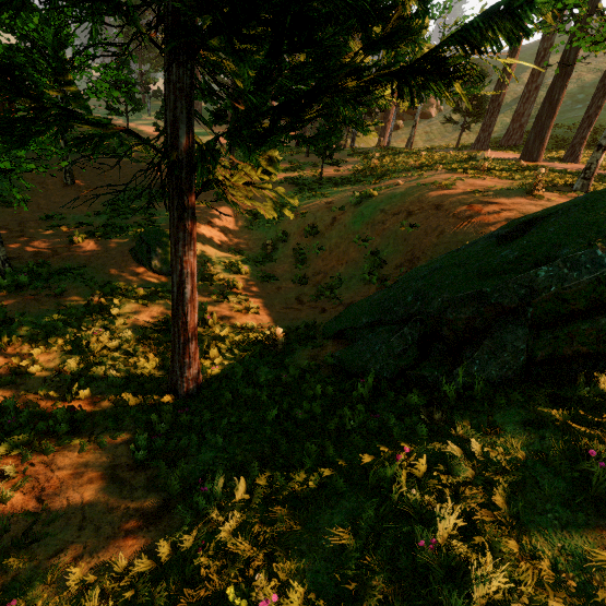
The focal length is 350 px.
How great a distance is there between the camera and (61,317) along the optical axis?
837 cm

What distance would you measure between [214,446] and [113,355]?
3.64 m

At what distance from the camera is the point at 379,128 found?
1952 inches

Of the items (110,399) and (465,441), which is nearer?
(465,441)

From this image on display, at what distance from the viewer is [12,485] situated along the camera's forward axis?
486 centimetres

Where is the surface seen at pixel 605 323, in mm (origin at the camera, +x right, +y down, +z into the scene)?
(3603, 244, 4155)

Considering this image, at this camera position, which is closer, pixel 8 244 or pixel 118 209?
pixel 8 244

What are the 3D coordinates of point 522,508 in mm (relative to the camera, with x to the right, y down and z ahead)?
(2132, 1990, 3406)

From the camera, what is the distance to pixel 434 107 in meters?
48.5

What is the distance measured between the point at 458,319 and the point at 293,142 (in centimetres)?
4049

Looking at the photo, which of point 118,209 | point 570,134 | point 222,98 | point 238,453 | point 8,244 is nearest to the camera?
point 238,453

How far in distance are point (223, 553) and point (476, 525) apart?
2.61 m

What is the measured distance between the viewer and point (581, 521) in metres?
3.21

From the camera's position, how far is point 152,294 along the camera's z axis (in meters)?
10.1

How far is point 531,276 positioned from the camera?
4371 mm

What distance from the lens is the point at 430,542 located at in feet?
10.4

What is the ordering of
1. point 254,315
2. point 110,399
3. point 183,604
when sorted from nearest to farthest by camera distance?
1. point 183,604
2. point 110,399
3. point 254,315

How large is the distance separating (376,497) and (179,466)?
10.1 feet

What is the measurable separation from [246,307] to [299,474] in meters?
6.57

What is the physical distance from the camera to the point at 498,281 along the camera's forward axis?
4633 mm

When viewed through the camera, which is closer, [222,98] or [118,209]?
[118,209]

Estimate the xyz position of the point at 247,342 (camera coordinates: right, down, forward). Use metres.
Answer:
(-1.43, 1.00, 9.00)

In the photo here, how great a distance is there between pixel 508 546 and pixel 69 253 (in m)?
12.9
